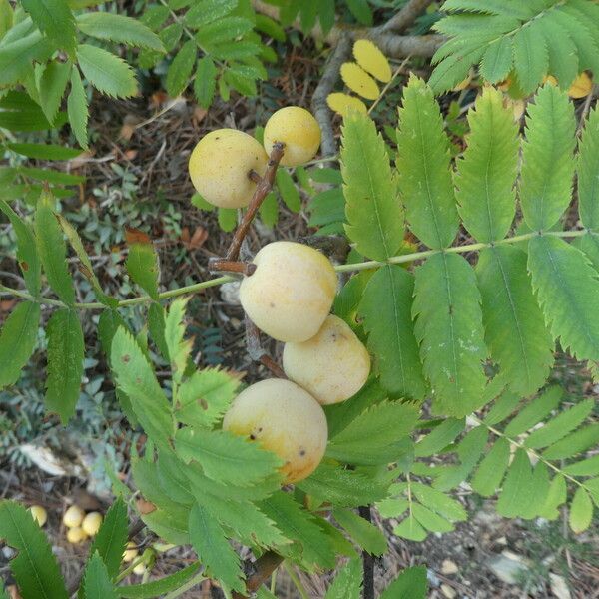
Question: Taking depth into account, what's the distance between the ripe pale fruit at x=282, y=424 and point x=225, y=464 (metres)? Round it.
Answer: 0.02 m.

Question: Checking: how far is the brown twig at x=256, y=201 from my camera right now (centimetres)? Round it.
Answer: 25 cm.

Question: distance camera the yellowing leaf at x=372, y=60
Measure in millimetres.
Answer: 366 mm.

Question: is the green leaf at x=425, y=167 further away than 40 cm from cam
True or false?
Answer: False.

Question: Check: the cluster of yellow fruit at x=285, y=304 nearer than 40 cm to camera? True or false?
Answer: True.

